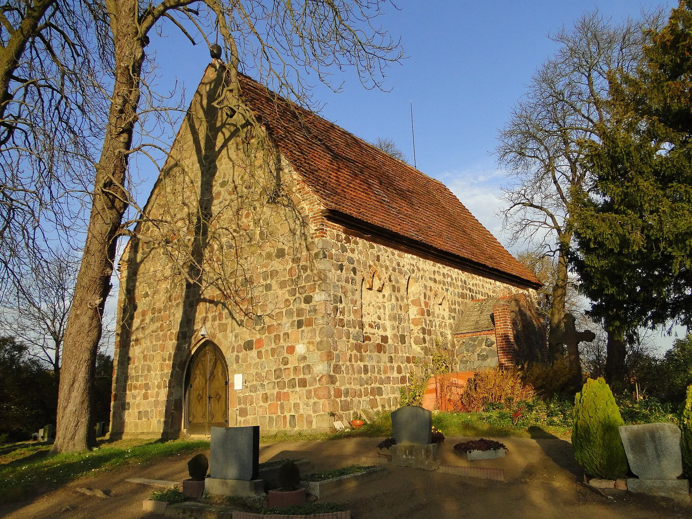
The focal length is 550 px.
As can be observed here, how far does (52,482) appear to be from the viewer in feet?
28.2

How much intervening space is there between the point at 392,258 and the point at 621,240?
5.55 meters

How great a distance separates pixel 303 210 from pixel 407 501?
24.2 feet

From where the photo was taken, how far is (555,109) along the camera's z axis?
2384 cm

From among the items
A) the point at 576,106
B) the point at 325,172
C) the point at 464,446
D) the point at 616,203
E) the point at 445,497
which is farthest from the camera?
the point at 576,106

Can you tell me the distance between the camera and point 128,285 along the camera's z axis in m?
16.5

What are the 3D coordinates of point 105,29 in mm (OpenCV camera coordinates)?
(-6260, -5995, 14445)

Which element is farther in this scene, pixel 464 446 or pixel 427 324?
pixel 427 324

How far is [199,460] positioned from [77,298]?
5912mm

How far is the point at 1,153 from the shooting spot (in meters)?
11.3

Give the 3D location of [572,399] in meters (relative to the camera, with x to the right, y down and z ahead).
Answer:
(5.31, 3.27, 12.98)

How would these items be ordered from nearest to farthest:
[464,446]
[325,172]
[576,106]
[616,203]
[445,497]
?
[445,497] < [464,446] < [616,203] < [325,172] < [576,106]

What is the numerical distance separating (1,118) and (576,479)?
40.6 ft

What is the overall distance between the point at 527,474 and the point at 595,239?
5.50m

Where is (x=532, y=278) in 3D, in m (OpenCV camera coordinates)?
(7.24, 0.73, 21.53)

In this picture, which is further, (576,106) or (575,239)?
(576,106)

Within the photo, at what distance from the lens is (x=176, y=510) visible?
22.3 ft

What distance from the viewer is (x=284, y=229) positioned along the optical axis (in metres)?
13.0

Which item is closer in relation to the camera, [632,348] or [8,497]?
[8,497]

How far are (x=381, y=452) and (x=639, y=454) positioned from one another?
3.84 m

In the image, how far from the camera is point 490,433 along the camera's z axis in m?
10.2

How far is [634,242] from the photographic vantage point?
33.7 feet

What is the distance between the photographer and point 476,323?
1634cm
